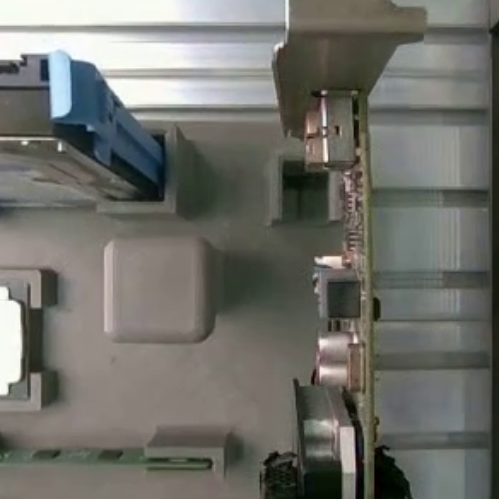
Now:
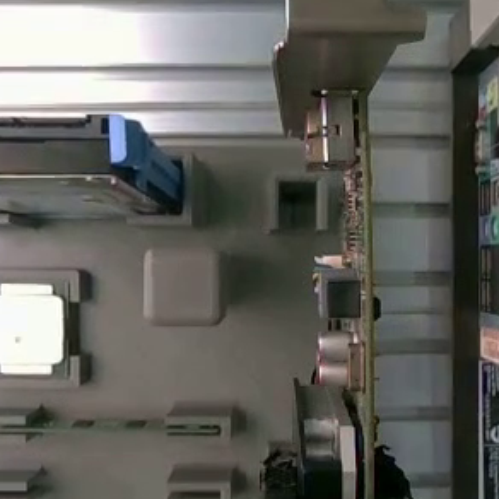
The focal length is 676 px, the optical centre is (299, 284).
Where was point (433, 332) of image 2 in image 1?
[466, 343]
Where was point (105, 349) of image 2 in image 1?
[73, 364]
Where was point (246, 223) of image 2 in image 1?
[243, 212]
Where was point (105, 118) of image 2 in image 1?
[44, 59]
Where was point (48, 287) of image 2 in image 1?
[3, 290]
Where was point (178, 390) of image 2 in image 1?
[161, 413]
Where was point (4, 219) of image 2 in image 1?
out of view
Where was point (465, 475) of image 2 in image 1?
out of view
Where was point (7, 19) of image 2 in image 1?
out of view
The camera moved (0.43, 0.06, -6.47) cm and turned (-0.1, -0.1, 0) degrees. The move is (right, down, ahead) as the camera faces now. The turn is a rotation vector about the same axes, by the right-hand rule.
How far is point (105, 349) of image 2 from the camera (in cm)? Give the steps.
Match in image 1: (73, 364)
Lens distortion: small
With the camera's turn undone = (73, 364) rotated by (0.1, 0.1, 0) degrees = (74, 363)
Shift in x = 74 - 105 = -31 px
Pixels from centre = 74 - 299 = -225 px
Depth = (focal length * move right - pixels from centre * move ahead) / shift = (676 * 0.43 - (-225) * (-6.47)) / (-31) = (290.68 - 1455.75) / (-31) = -1165.07 / (-31) = 37.6 cm
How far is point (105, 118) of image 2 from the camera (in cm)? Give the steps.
Match in image 1: (44, 59)
Lens distortion: small
With the camera's turn undone = (44, 59) rotated by (0.1, 0.1, 0) degrees = (45, 58)
Shift in x = 45 - 105 = -60 px
Pixels from centre = 45 - 299 = -254 px
Depth = (focal length * move right - pixels from centre * move ahead) / shift = (676 * 0.43 - (-254) * (-6.47)) / (-60) = (290.68 - 1643.38) / (-60) = -1352.7 / (-60) = 22.5 cm
